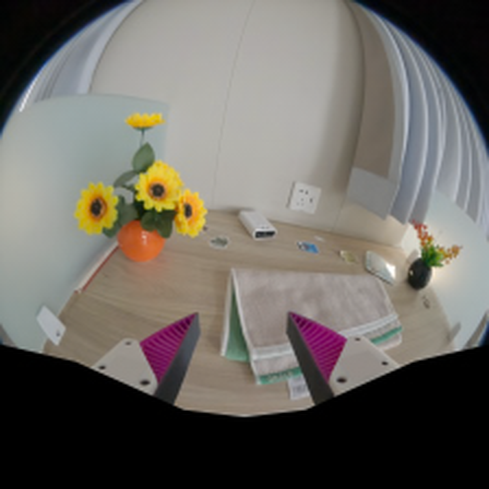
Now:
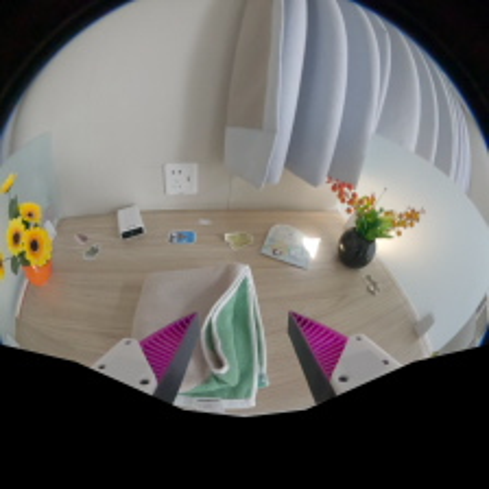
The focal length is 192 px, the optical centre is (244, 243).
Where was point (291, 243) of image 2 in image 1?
[381, 265]
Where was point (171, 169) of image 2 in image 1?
[300, 188]
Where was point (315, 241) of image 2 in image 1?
[393, 267]
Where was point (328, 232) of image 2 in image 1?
[398, 262]
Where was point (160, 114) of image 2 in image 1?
[301, 138]
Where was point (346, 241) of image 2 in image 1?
[414, 268]
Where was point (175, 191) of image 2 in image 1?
[297, 207]
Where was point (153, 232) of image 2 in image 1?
[281, 238]
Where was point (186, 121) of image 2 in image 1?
[321, 151]
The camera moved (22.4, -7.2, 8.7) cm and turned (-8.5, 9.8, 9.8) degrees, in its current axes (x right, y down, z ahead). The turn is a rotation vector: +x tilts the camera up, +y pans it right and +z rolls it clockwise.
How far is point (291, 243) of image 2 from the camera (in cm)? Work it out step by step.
Match in image 1: (381, 265)
Lens distortion: too large to triangulate
Depth ≈ 46.7 cm
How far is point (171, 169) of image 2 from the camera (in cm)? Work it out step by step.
Match in image 1: (300, 188)
Lens distortion: too large to triangulate
Depth ≈ 43.7 cm
